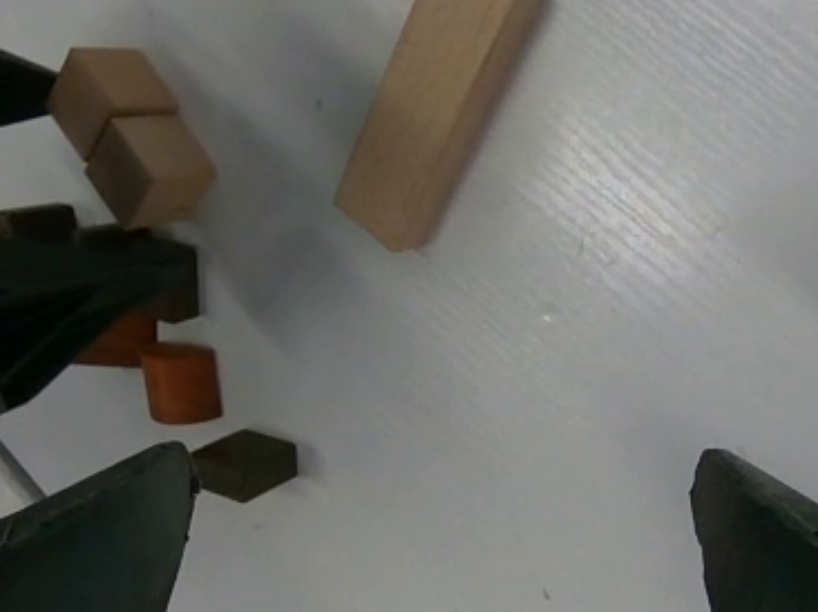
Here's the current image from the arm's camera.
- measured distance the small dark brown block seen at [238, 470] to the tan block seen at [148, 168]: 11.4cm.
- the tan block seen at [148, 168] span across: 4.0cm.
